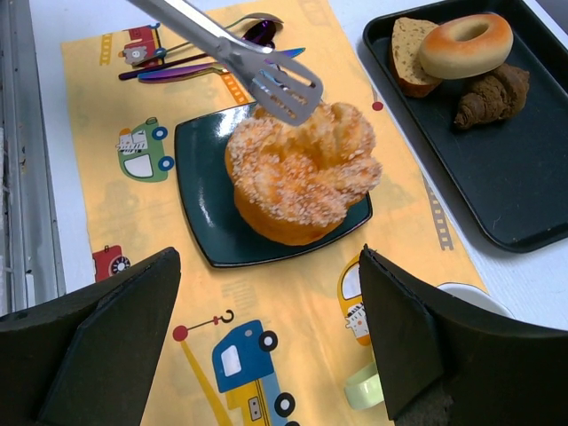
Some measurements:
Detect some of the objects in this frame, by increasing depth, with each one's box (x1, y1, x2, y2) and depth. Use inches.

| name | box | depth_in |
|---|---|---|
| metal tongs | [129, 0, 323, 126] | 10.2 |
| bagel | [225, 102, 382, 246] | 10.6 |
| yellow placemat | [62, 0, 485, 426] | 12.5 |
| dark green square plate | [175, 103, 372, 267] | 13.3 |
| bagel | [419, 13, 514, 80] | 14.5 |
| brown croissant | [454, 64, 530, 130] | 15.3 |
| black tray | [363, 0, 568, 252] | 15.4 |
| bread slice | [390, 17, 442, 98] | 17.4 |
| metal spoon | [118, 20, 277, 81] | 17.5 |
| metal spoon | [133, 12, 283, 67] | 18.0 |

